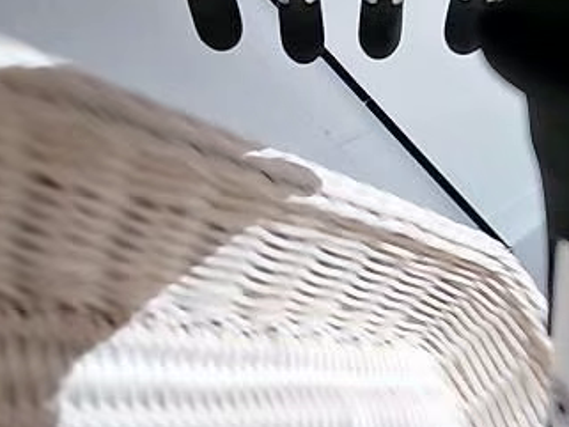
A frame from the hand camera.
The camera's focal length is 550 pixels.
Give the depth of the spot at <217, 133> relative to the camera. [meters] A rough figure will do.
0.17
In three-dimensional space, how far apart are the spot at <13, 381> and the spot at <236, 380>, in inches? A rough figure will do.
3
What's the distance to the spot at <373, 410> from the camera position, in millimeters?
236
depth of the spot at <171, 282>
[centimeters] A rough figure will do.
19
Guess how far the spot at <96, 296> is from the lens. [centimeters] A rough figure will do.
17
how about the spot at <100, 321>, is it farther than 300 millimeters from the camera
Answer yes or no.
no
